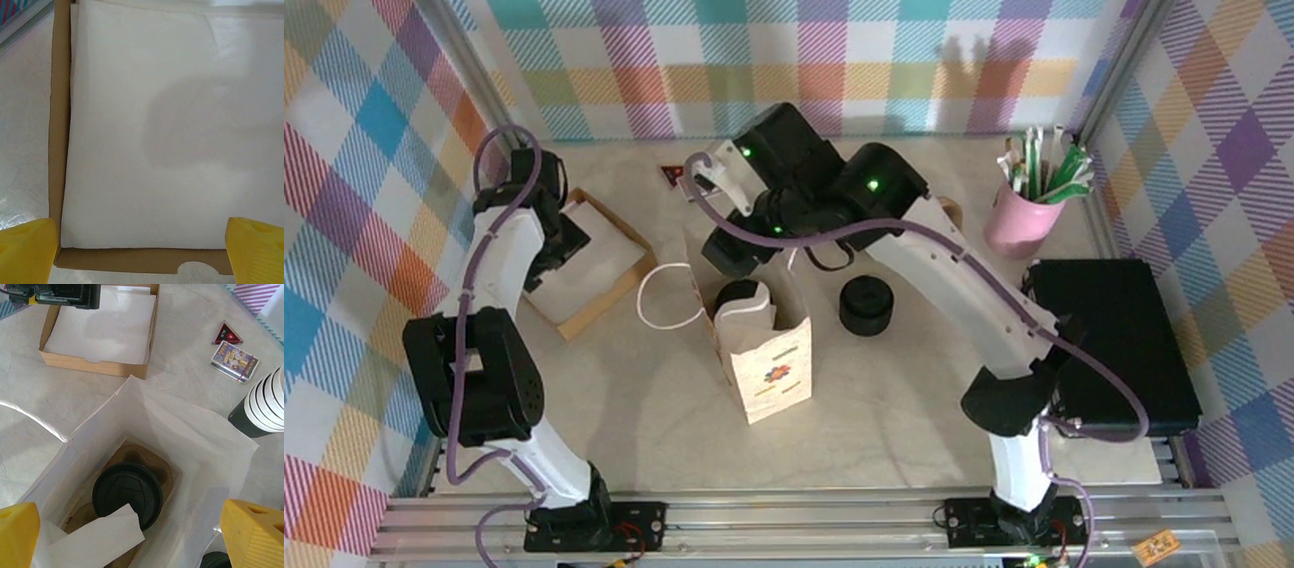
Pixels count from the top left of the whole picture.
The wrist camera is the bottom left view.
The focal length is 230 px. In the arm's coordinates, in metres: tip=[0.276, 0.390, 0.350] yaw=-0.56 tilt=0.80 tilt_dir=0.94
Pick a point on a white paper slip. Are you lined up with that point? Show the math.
White paper slip: pixel (99, 535)
Going straight down, the gripper lands at: (118, 510)
Gap right in the picture ~ -0.020 m
Gap up in the picture ~ -0.024 m
Picture right, in the arm's axes = (cos(yaw), sin(yaw)) = (cos(-0.56), sin(-0.56)) = (0.847, -0.531)
Picture up, in the arm's axes = (-sin(yaw), cos(yaw)) = (0.531, 0.847)
Move = gap right * picture right + gap up * picture up = -0.020 * (0.847, -0.531) + (-0.024) * (0.531, 0.847) = (-0.030, -0.010) m
Target = tip + move = (0.276, 0.390) + (-0.030, -0.010) = (0.246, 0.380) m
Distance to move = sqrt((-0.030)**2 + (-0.010)**2) = 0.032 m
Lined up (within 0.02 m)? 0.032 >= 0.02, so no
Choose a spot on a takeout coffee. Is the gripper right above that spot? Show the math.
Takeout coffee: pixel (128, 495)
Going straight down, the gripper lands at: (118, 510)
Gap right in the picture ~ 0.013 m
Gap up in the picture ~ 0.017 m
Picture right, in the arm's axes = (cos(yaw), sin(yaw)) = (cos(-0.56), sin(-0.56)) = (0.847, -0.531)
Picture up, in the arm's axes = (-sin(yaw), cos(yaw)) = (0.531, 0.847)
Move = gap right * picture right + gap up * picture up = 0.013 * (0.847, -0.531) + 0.017 * (0.531, 0.847) = (0.020, 0.007) m
Target = tip + move = (0.276, 0.390) + (0.020, 0.007) = (0.296, 0.397) m
Distance to move = sqrt(0.020**2 + 0.007**2) = 0.021 m
Lined up (within 0.02 m)? 0.021 >= 0.02, so no
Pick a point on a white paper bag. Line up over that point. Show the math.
White paper bag: pixel (199, 455)
Going straight down, the gripper lands at: (118, 510)
Gap right in the picture ~ 0.088 m
Gap up in the picture ~ 0.057 m
Picture right, in the arm's axes = (cos(yaw), sin(yaw)) = (cos(-0.56), sin(-0.56)) = (0.847, -0.531)
Picture up, in the arm's axes = (-sin(yaw), cos(yaw)) = (0.531, 0.847)
Move = gap right * picture right + gap up * picture up = 0.088 * (0.847, -0.531) + 0.057 * (0.531, 0.847) = (0.105, 0.002) m
Target = tip + move = (0.276, 0.390) + (0.105, 0.002) = (0.381, 0.392) m
Distance to move = sqrt(0.105**2 + 0.002**2) = 0.105 m
Lined up before the move (within 0.02 m)? 0.105 >= 0.02, so no
